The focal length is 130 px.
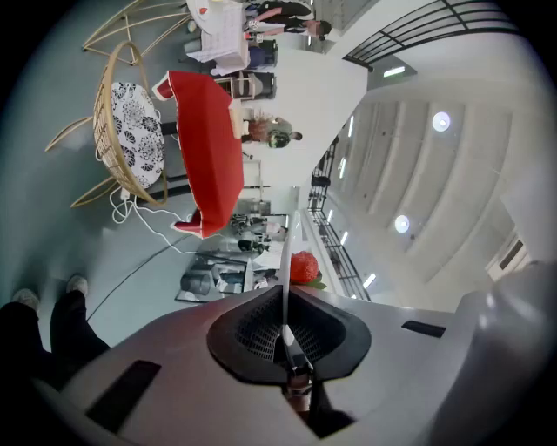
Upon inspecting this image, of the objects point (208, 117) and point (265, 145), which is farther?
point (265, 145)

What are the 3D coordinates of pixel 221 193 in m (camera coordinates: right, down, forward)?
(-0.300, -0.139, 0.616)

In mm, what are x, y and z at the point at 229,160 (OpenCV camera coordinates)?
(-316, -367, 722)

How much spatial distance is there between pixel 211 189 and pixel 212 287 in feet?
4.456

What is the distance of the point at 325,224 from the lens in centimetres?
598.0

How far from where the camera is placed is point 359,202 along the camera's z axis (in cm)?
625.3

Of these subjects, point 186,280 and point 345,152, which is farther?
point 345,152

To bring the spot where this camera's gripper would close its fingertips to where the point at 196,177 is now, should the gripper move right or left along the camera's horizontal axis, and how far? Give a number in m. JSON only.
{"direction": "left", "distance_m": 0.379}

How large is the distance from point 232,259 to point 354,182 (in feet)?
22.857

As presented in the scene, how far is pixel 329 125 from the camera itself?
307.6 centimetres

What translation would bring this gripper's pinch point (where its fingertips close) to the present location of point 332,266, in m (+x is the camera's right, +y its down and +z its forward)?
(1.452, 1.240, 3.507)

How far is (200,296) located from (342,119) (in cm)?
482.8

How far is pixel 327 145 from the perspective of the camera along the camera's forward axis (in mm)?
3434

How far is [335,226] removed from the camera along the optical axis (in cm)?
681.8

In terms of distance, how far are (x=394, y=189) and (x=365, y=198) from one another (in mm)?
1554

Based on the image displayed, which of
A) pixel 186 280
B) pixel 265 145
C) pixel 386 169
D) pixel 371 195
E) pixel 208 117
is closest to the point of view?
pixel 208 117

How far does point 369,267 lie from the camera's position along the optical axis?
4833 millimetres

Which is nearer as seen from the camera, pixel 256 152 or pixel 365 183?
pixel 256 152

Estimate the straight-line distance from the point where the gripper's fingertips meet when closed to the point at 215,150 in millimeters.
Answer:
613

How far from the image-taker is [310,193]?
6.082 meters

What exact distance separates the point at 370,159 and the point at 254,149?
5.485 m

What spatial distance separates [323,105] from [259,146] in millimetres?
2038

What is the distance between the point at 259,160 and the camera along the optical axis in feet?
10.925

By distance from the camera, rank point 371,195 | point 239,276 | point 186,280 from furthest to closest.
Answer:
point 371,195
point 239,276
point 186,280

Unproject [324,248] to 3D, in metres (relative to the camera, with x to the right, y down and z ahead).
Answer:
(1.386, 0.883, 4.182)

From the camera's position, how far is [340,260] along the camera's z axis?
4.402 metres

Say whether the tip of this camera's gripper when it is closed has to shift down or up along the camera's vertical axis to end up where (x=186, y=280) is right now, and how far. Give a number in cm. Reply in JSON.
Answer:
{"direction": "down", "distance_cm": 56.9}
